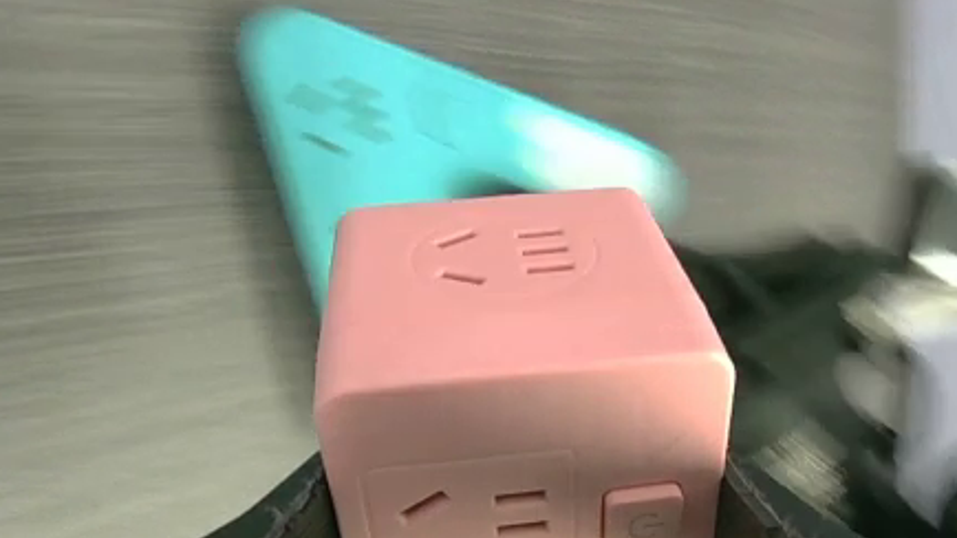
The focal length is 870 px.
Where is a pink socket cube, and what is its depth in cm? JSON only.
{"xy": [525, 373], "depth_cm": 11.7}
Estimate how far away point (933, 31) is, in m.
0.628
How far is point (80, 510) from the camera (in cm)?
25.9
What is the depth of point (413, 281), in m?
0.135
